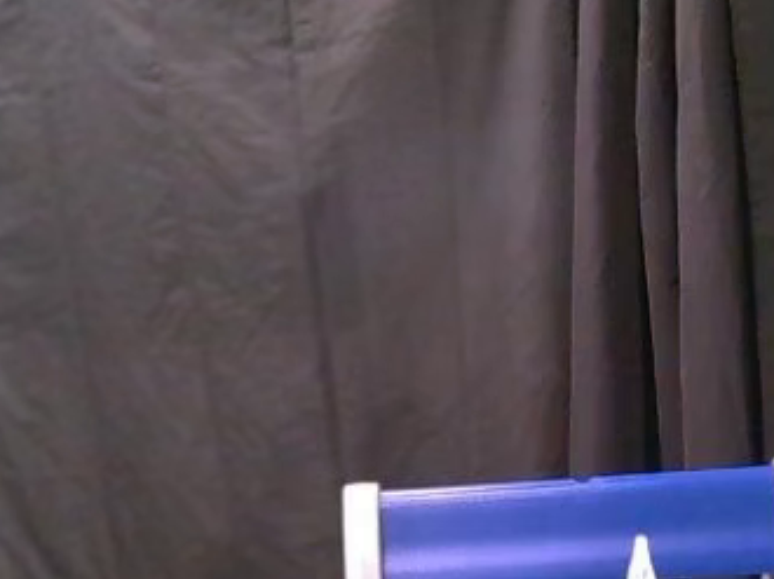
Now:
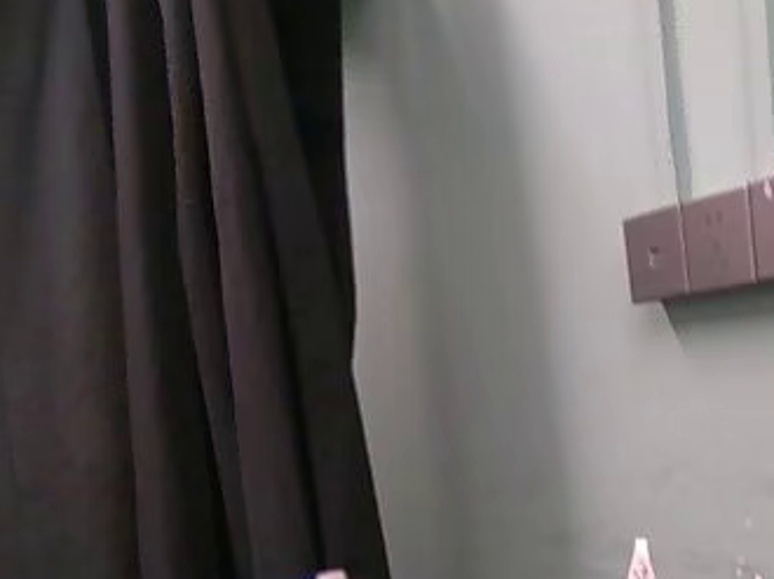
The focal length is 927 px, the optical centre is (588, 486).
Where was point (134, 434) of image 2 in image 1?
[575, 325]
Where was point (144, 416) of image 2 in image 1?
[585, 305]
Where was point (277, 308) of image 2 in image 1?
[736, 177]
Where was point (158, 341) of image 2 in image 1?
[605, 225]
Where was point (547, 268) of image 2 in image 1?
out of view
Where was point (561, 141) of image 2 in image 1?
out of view
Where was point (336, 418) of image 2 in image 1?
out of view
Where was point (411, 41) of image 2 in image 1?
out of view
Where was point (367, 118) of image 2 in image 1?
out of view
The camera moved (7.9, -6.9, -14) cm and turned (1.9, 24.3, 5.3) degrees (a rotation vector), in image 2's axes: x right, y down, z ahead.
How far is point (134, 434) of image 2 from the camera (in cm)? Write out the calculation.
Match in image 1: (575, 325)
Lens distortion: small
With the camera's turn undone = (575, 325) rotated by (-1.9, -24.3, -5.3) degrees = (140, 363)
Parallax in y = 363 - 434 = -71 px
Pixels from centre = 363 - 486 = -123 px
Depth = (focal length * move down - pixels from centre * move ahead) / parallax = (927 * (-6.9) - (-123) * (-14)) / (-71) = (-6396.3 - 1722) / (-71) = -8118.3 / (-71) = 114.3 cm
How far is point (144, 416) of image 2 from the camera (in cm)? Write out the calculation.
Match in image 1: (585, 305)
Lens distortion: small
With the camera's turn undone = (585, 305) rotated by (-1.9, -24.3, -5.3) degrees = (150, 341)
Parallax in y = 341 - 416 = -75 px
Pixels from centre = 341 - 486 = -145 px
Depth = (focal length * move down - pixels from centre * move ahead) / parallax = (927 * (-6.9) - (-145) * (-14)) / (-75) = (-6396.3 - 2030) / (-75) = -8426.3 / (-75) = 112.4 cm
